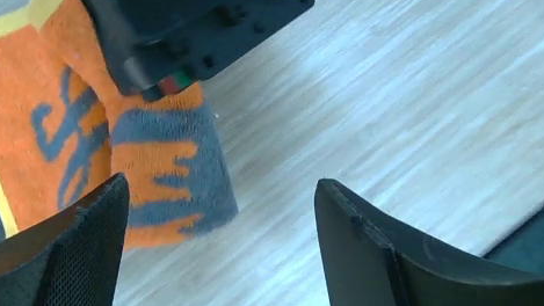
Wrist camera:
**How far must the end effector move forward until its tips are level with the yellow-orange towel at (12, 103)?
[A] 0.07 meters
[B] 0.04 meters
[C] 0.12 meters
[D] 0.21 meters**
A

**How far sideways must you move the gripper to be aligned with the yellow-orange towel?
[A] 0.10 meters to the right
[B] 0.10 meters to the left**
B

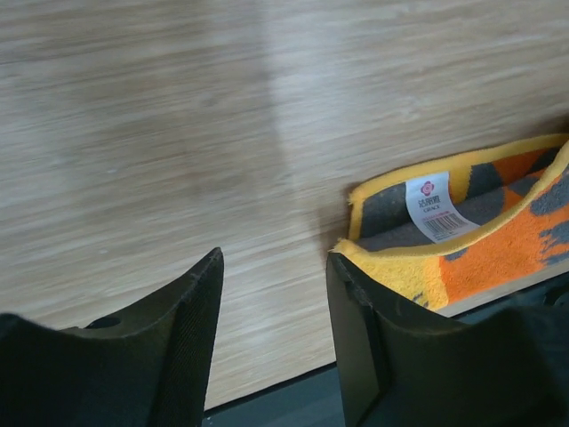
**How far must the end effector move forward until its tips are level with the yellow-orange towel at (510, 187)?
[A] 0.03 meters
[B] 0.07 meters
[C] 0.02 meters**
B

**How far sideways must you move the gripper to be aligned with the yellow-orange towel?
[A] 0.15 meters to the left
[B] 0.15 meters to the right**
B

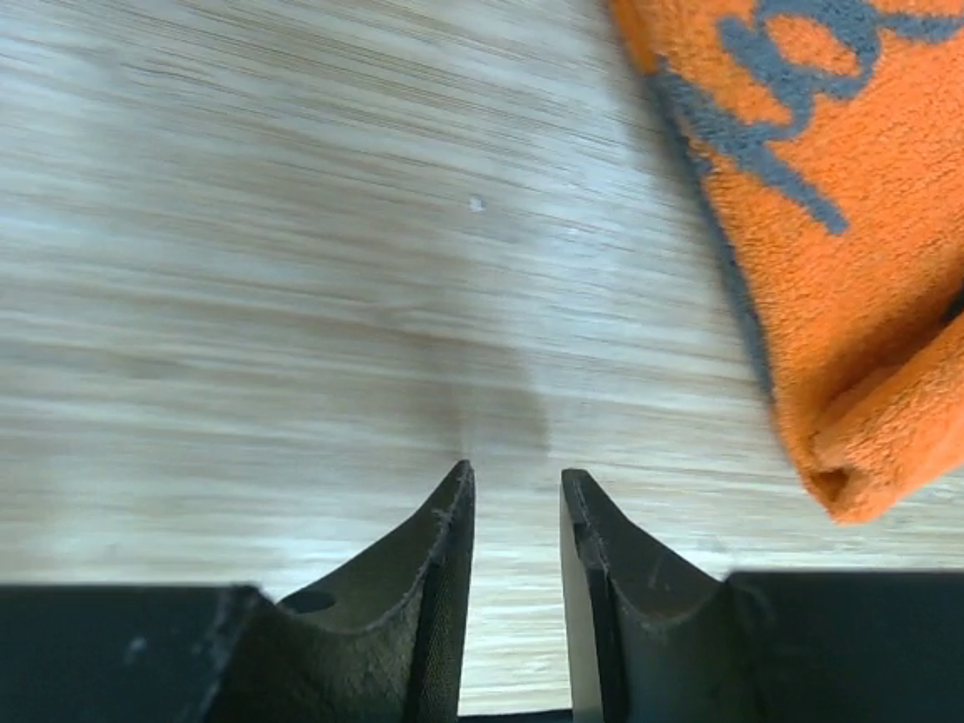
**How far must the end effector move forward until its tips are level with the orange towel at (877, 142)?
[A] 0.03 meters
[B] 0.05 meters
[C] 0.08 meters**
A

**How far sideways must you move the gripper to be aligned with the orange towel?
[A] 0.07 meters to the right
[B] 0.07 meters to the left**
A

